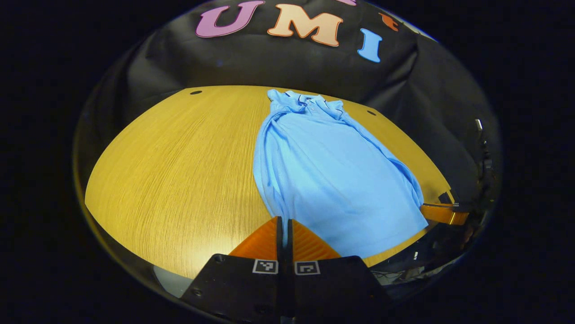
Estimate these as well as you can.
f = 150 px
shallower of pixel 297,237 and pixel 189,164: Pixel 297,237
d(pixel 241,119, pixel 189,164): 17.0 centimeters
pixel 366,195 distance from viewpoint: 19.6 centimeters
deeper of pixel 400,193 and pixel 223,63: Pixel 223,63
distance pixel 340,78 to pixel 297,237: 76.5 centimeters
spatial distance pixel 400,193 to pixel 223,63: 78.8 centimeters
farther one between pixel 241,119 and pixel 340,78: Pixel 340,78
